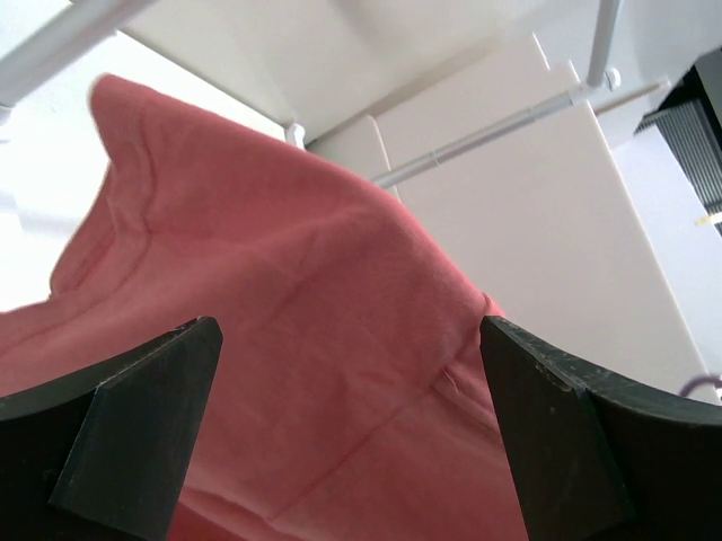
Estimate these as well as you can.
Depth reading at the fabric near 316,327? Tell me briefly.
Roughly 17.1 cm from the viewpoint.
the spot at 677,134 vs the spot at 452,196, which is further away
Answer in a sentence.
I think the spot at 677,134.
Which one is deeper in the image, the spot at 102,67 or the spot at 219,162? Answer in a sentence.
That would be the spot at 102,67.
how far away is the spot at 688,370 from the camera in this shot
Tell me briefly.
69.8 cm from the camera.
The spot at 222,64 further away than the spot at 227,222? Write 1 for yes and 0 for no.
1
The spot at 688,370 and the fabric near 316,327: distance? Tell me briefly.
About 76.4 cm apart.
